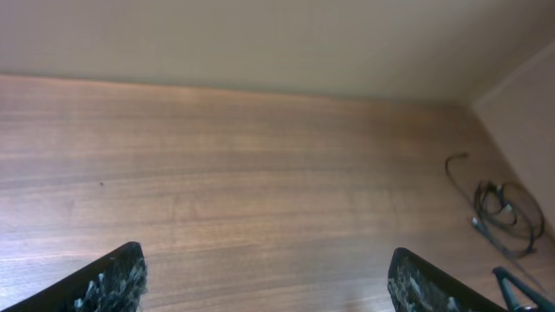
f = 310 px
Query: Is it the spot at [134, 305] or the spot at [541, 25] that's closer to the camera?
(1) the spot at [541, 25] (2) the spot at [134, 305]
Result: (2)
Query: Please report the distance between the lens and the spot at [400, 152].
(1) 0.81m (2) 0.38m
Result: (1)
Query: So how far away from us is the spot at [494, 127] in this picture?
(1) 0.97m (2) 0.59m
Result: (1)
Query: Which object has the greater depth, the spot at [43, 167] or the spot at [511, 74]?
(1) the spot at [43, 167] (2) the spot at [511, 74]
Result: (2)
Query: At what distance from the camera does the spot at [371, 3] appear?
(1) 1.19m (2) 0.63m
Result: (2)
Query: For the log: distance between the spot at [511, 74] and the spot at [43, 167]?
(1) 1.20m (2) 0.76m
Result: (1)
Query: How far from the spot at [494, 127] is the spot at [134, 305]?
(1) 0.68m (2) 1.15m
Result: (2)
